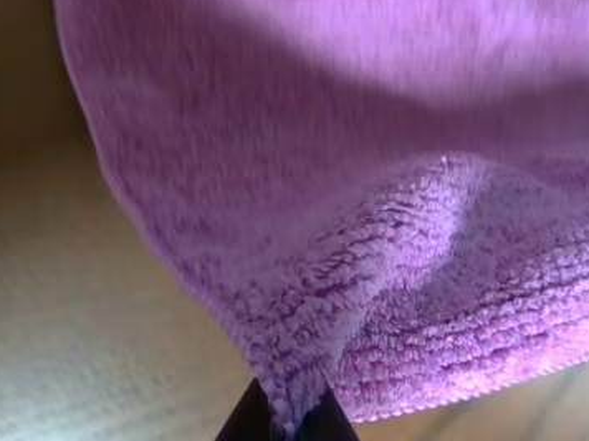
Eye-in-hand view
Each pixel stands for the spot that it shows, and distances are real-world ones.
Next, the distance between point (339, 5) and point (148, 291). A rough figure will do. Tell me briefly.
Around 112 mm.

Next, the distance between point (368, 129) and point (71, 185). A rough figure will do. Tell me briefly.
Around 98 mm.

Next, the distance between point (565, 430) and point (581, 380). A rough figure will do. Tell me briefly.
Around 26 mm.

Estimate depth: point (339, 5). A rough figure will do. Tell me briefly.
180 mm or so.

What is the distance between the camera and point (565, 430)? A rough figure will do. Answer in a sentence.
I'd say 266 mm.

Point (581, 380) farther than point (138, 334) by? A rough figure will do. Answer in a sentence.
My estimate is 110 mm.

